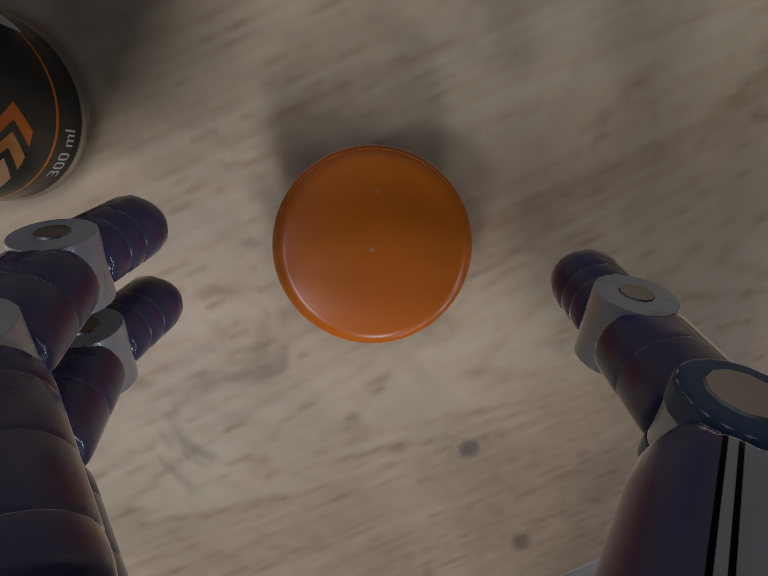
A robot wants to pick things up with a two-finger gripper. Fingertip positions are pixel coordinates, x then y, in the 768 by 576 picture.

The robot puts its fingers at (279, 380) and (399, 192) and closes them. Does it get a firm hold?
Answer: No

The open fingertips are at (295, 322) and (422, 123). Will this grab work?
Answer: Yes

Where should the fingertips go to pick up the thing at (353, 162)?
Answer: [[259, 264], [481, 211]]

